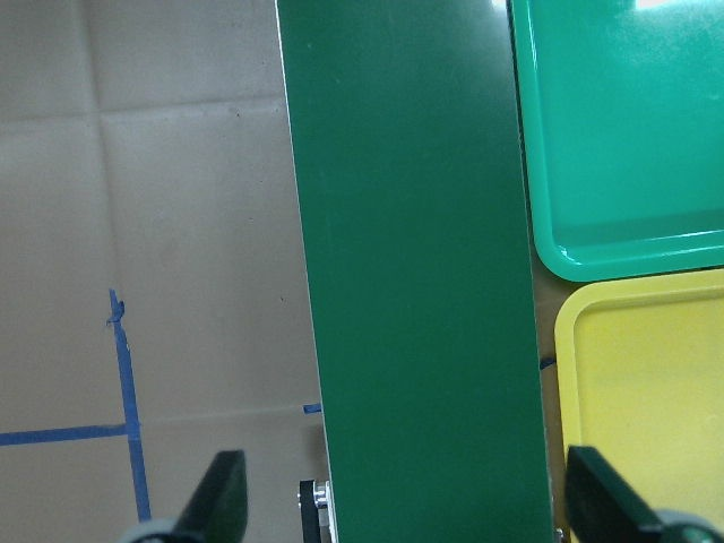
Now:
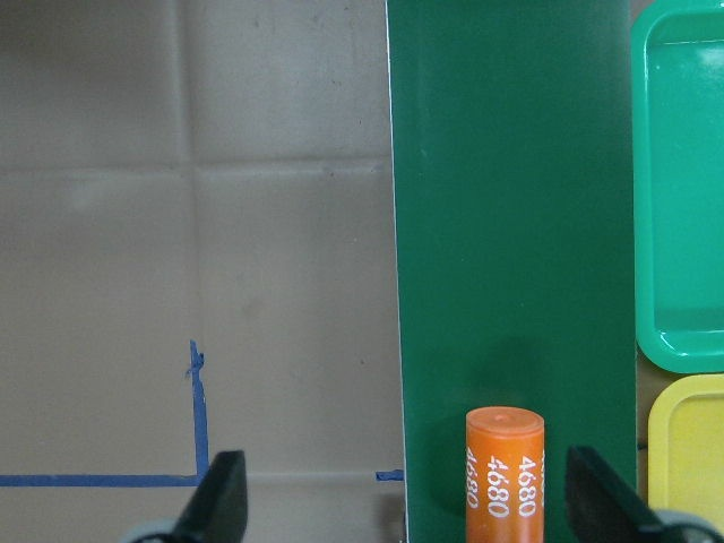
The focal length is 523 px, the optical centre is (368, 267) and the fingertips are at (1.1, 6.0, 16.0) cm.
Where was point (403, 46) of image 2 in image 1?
out of view
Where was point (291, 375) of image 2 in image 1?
[213, 316]
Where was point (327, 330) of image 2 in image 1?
[245, 270]
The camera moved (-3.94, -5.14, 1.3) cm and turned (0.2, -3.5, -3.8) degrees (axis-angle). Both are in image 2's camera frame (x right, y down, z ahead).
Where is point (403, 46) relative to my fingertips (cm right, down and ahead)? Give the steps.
Same point in image 1: out of view, so can't triangulate
Estimated depth ≈ 31.9 cm
Right of the camera = (x − centre x) × depth / focal length = (403 − 368) × 31.9 / 523 = 2.1 cm
Down from the camera = (y − centre y) × depth / focal length = (46 − 267) × 31.9 / 523 = -13.5 cm
From the fingertips = (right, down, depth) − fingertips = (2.1, -13.5, 31.9) − (1.1, 6.0, 16.0) = (1.0, -19.5, 15.9) cm
Is that point where the fingertips would close? no
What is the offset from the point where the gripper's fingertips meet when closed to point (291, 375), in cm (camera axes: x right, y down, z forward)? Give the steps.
Same point in image 1: (213, 316)
Lens distortion: small
Corrected for the turn = (213, 316) rotated by (-0.2, 3.5, 3.8) degrees = (244, 308)
Shift in y = 308 − 375 = -67 px
Pixels from centre = 308 − 267 = 41 px
Depth = (focal length × move down − pixels from centre × move ahead) / shift = (523 × (-5.14) − 41 × 1.3) / (-67) = (-2688.22 − 53.3) / (-67) = -2741.52 / (-67) = 40.9 cm
Right of the camera = (x − centre x) × depth / focal length = (291 − 368) × 40.9 / 523 = -6.0 cm
Down from the camera = (y − centre y) × depth / focal length = (375 − 267) × 40.9 / 523 = 8.4 cm
From the fingertips = (right, down, depth) − fingertips = (-6.0, 8.4, 40.9) − (1.1, 6.0, 16.0) = (-7.1, 2.4, 24.9) cm
Is that point where the fingertips would close? no
